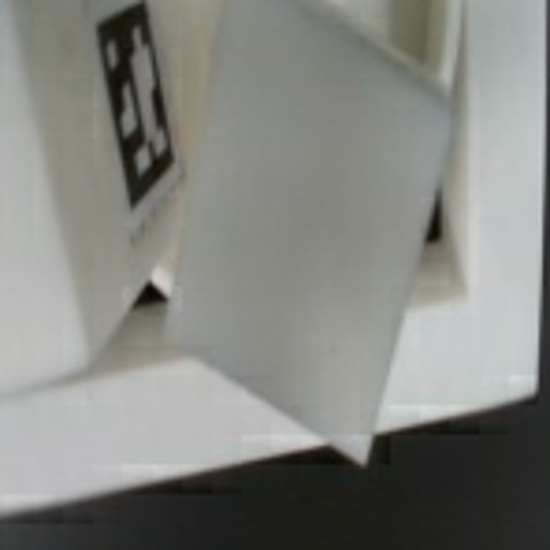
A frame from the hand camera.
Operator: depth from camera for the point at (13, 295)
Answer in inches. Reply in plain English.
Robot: It's roughly 3.7 inches from the lens.
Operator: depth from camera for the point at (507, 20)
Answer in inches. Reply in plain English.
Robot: It's roughly 5.8 inches from the lens.
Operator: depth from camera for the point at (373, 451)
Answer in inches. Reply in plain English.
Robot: It's roughly 8.0 inches from the lens.
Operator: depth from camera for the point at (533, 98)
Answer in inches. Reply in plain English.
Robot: It's roughly 6.0 inches from the lens.
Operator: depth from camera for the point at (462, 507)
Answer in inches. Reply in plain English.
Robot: It's roughly 8.2 inches from the lens.
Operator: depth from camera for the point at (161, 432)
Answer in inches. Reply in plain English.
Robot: It's roughly 6.6 inches from the lens.
